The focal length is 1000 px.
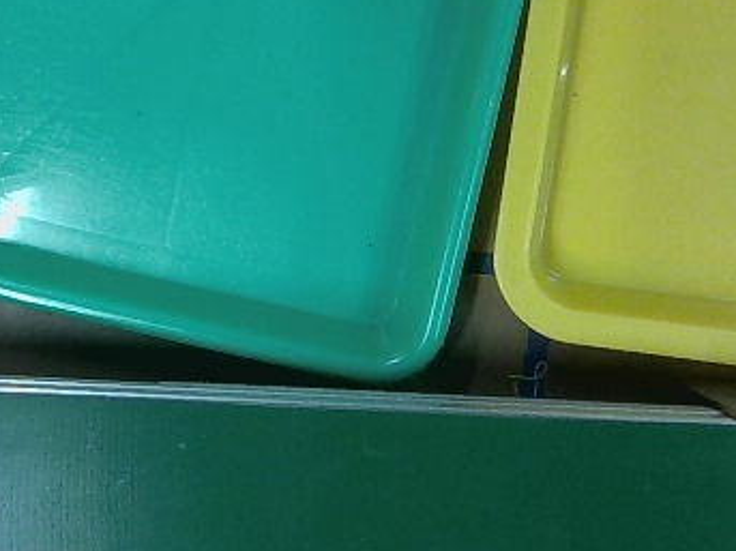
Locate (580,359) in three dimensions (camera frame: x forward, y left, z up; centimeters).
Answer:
(44.9, -9.3, -3.7)

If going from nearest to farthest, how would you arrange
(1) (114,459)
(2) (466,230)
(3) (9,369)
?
(1) (114,459) → (2) (466,230) → (3) (9,369)

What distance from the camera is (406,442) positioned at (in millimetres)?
379

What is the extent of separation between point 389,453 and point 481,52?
0.541ft

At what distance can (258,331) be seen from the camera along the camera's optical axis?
420 mm

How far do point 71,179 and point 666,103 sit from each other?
0.848 ft

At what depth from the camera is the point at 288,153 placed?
0.431 metres

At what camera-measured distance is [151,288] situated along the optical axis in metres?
0.429

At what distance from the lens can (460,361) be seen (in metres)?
0.448

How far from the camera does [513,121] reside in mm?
407

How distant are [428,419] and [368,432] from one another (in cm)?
2.3

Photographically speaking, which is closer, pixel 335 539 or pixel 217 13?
pixel 335 539

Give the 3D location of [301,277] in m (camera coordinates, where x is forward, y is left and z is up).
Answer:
(0.437, 0.029, -0.001)

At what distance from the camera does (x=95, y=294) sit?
0.417 meters

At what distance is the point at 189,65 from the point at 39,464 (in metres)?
0.177

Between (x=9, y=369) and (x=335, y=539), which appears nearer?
(x=335, y=539)

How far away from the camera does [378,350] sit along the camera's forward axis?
16.70 inches

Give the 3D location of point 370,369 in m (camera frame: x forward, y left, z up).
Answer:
(0.418, -0.001, -0.039)

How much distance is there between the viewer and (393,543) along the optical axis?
383mm

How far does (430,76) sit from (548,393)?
0.489 feet

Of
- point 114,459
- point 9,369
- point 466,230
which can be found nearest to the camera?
point 114,459

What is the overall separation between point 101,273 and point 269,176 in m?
0.084
